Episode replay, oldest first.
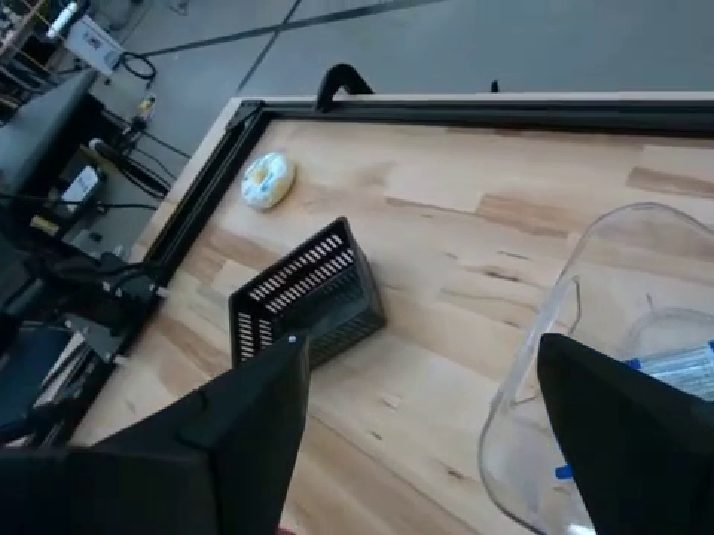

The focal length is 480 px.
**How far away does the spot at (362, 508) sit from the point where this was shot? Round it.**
37 cm

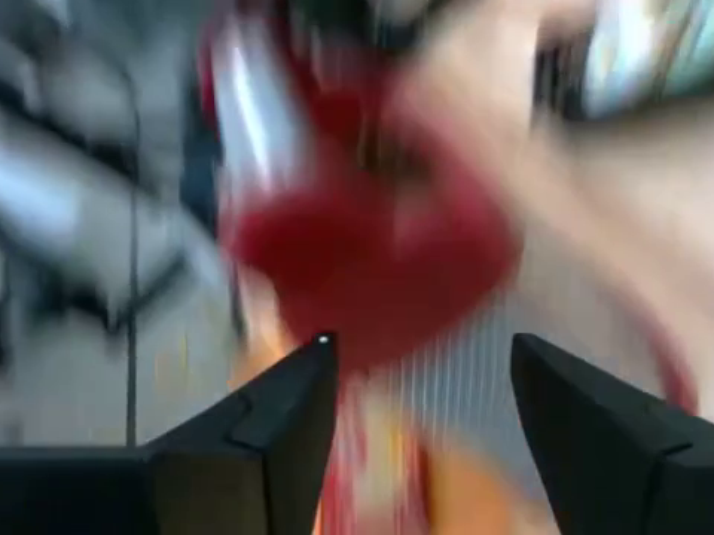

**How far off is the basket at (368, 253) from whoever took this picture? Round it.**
13 cm

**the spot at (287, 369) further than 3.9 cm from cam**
yes

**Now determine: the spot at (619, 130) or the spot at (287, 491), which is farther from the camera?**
the spot at (619, 130)

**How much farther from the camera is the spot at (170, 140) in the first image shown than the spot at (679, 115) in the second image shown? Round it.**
310 cm

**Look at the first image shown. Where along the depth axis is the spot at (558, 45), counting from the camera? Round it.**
172 cm

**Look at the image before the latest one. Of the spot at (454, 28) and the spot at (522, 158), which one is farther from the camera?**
the spot at (454, 28)

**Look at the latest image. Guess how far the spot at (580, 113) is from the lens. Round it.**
39 cm

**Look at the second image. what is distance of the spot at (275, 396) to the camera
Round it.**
7 cm

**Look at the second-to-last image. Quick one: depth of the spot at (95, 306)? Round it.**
66 cm

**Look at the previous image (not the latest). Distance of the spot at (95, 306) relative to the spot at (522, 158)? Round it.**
57 cm

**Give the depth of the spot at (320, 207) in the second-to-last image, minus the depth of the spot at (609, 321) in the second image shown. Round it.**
24 cm

